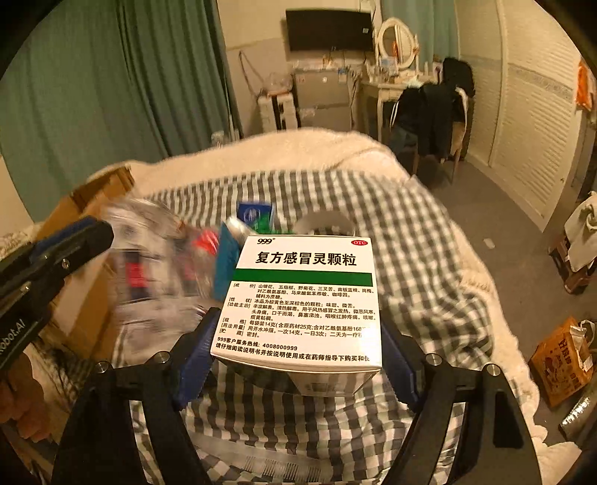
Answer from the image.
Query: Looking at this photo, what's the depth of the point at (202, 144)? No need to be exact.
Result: 78 in
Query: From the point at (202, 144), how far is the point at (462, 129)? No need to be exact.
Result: 87 in
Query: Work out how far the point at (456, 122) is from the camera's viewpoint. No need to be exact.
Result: 39 in
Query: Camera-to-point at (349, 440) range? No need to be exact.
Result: 5 in
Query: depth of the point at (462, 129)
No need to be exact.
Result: 39 in
